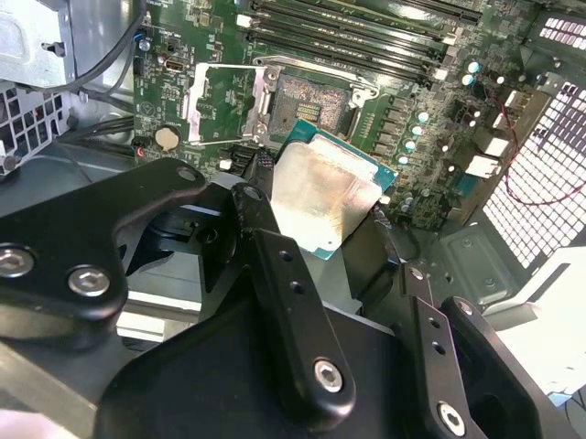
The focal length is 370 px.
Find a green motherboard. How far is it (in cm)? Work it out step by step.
Pixel: (371, 70)
Opposite edges: (135, 114), (487, 114)
Span in pixels = 487 - 135 = 352 px
Physical span ≈ 29.2 cm
Depth = focal length * physical span / span in pixels = 370 * 29.2 / 352 = 30.7 cm
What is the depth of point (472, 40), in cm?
26.7
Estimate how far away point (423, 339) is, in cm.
8.4
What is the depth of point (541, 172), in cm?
25.4
